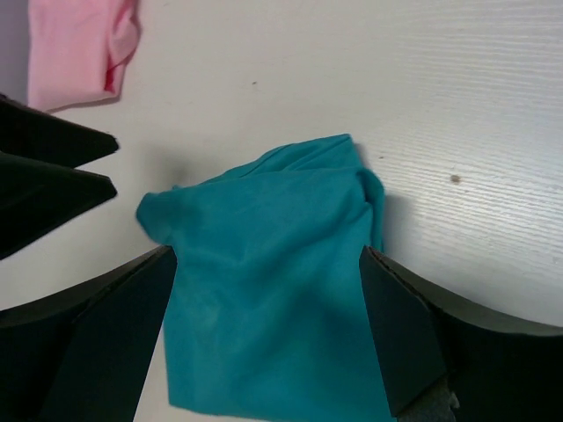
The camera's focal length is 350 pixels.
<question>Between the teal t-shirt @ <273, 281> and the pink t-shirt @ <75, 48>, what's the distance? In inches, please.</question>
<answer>Approx. 17.7 inches</answer>
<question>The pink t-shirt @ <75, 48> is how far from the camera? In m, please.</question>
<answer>Approx. 0.466 meters</answer>
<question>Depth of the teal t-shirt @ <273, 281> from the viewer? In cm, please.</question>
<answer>Approx. 24.1 centimeters</answer>
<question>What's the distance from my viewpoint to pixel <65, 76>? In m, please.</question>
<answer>Approx. 0.477 meters</answer>
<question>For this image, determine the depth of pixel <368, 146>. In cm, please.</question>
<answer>Approx. 27.2 centimeters</answer>
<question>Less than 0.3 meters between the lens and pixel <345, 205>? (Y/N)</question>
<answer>Y</answer>
